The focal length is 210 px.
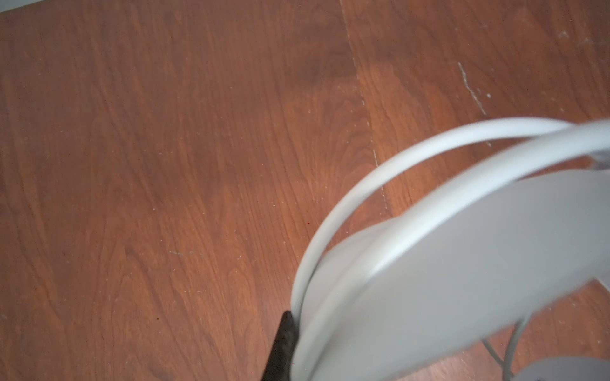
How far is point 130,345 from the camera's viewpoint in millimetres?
204

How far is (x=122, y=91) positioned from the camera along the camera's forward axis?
210 millimetres

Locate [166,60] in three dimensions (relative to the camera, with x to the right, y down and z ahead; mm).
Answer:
(-131, -126, 210)

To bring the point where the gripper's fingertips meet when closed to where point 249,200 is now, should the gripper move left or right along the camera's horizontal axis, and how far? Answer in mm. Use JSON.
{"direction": "left", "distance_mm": 47}

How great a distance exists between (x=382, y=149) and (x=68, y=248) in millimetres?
316

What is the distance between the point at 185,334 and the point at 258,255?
0.099 metres

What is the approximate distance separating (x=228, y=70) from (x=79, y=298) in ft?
0.827

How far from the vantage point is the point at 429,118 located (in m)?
0.200

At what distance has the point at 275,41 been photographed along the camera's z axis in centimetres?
20.7

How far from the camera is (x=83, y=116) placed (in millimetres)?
211

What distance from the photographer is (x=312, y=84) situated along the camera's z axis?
0.671 ft

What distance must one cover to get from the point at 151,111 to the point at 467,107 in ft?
0.988

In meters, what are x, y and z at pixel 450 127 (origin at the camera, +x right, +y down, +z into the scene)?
(0.139, -0.061, 0.199)

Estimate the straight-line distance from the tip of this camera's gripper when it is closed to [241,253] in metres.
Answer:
0.122

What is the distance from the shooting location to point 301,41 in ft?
0.675

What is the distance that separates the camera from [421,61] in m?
0.201

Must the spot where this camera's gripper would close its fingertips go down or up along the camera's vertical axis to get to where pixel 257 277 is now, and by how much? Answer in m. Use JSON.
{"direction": "down", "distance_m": 0.020}

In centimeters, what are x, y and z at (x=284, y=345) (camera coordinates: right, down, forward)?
(-0.5, 4.7, 7.3)

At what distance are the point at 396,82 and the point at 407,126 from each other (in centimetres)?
4.1

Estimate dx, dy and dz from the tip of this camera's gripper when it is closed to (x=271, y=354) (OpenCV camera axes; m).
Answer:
(-0.009, -0.003, -0.023)

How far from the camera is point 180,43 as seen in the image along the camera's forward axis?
210 mm

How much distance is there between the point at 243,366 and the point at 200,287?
8.0 cm
